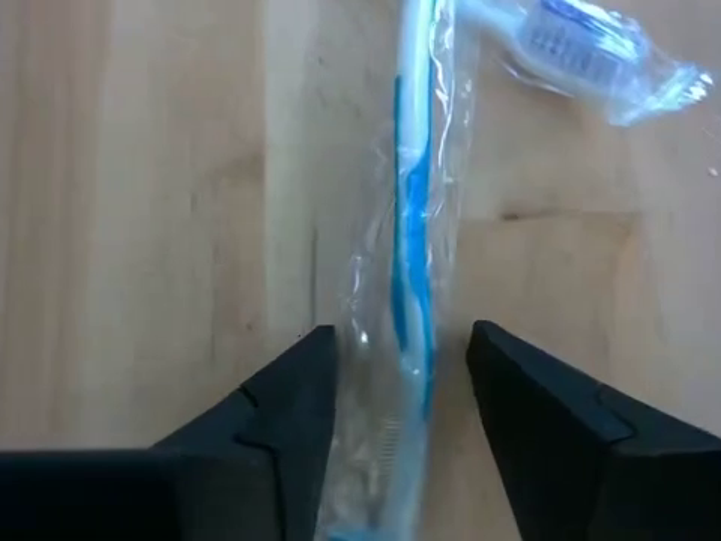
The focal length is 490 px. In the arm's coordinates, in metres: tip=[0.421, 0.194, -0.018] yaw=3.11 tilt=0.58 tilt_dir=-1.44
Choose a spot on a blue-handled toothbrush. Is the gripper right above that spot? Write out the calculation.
Blue-handled toothbrush: pixel (412, 257)
Where the gripper would land: (418, 350)
Error right in the picture ≈ 0.000 m
Error up in the picture ≈ 0.015 m
Picture right, in the arm's axes = (cos(yaw), sin(yaw)) = (cos(3.11), sin(3.11)) = (-1.000, 0.032)
Picture up, in the arm's axes = (-sin(yaw), cos(yaw)) = (-0.032, -1.000)
Move = error right × picture right + error up × picture up = 0.000 × (-1.000, 0.032) + 0.015 × (-0.032, -1.000) = (0.000, -0.015) m
Target = tip + move = (0.421, 0.194) + (0.000, -0.015) = (0.421, 0.179) m
Distance to move = √(0.000² + (-0.015)²) = 0.015 m
Lined up (within 0.02 m)? 0.015 < 0.02, so yes
